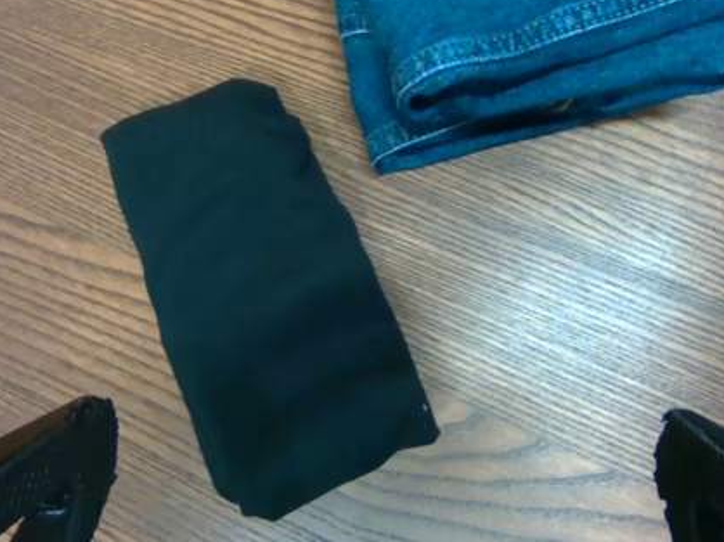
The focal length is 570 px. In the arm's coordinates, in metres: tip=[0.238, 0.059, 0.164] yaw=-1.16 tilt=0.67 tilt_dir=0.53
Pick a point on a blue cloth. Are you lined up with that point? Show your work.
Blue cloth: pixel (530, 25)
Where the gripper would land if it went straight down: (412, 383)
Offset right in the picture ≈ 0.047 m
Offset up in the picture ≈ 0.136 m
Picture right, in the arm's axes = (cos(yaw), sin(yaw)) = (cos(-1.16), sin(-1.16)) = (0.399, -0.917)
Picture up, in the arm's axes = (-sin(yaw), cos(yaw)) = (0.917, 0.399)
Move = offset right × picture right + offset up × picture up = 0.047 × (0.399, -0.917) + 0.136 × (0.917, 0.399) = (0.143, 0.011) m
Goal = tip + move = (0.238, 0.059) + (0.143, 0.011) = (0.381, 0.070) m
Distance to move = √(0.143² + 0.011²) = 0.143 m
Lined up (within 0.02 m)? 0.143 ≥ 0.02, so no
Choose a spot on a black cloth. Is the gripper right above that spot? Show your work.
Black cloth: pixel (288, 354)
Where the gripper would land if it went straight down: (412, 383)
Offset right in the picture ≈ -0.052 m
Offset up in the picture ≈ 0.012 m
Picture right, in the arm's axes = (cos(yaw), sin(yaw)) = (cos(-1.16), sin(-1.16)) = (0.399, -0.917)
Picture up, in the arm's axes = (-sin(yaw), cos(yaw)) = (0.917, 0.399)
Move = offset right × picture right + offset up × picture up = -0.052 × (0.399, -0.917) + 0.012 × (0.917, 0.399) = (-0.010, 0.052) m
Goal = tip + move = (0.238, 0.059) + (-0.010, 0.052) = (0.228, 0.111) m
Distance to move = √((-0.010)² + 0.052²) = 0.053 m
Lined up (within 0.02 m)? 0.053 ≥ 0.02, so no
